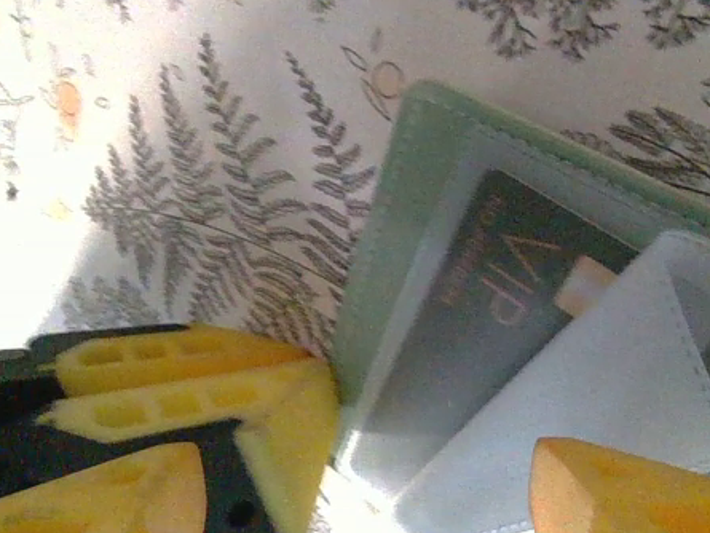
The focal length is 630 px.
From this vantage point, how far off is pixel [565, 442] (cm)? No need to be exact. 9 centimeters
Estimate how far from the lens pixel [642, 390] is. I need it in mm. 100 millimeters
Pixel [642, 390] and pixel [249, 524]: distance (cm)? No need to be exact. 8 centimeters
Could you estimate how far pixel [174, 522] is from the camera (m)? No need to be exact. 0.08 meters
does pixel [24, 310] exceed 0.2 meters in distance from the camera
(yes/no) yes
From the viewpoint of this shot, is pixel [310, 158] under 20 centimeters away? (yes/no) yes
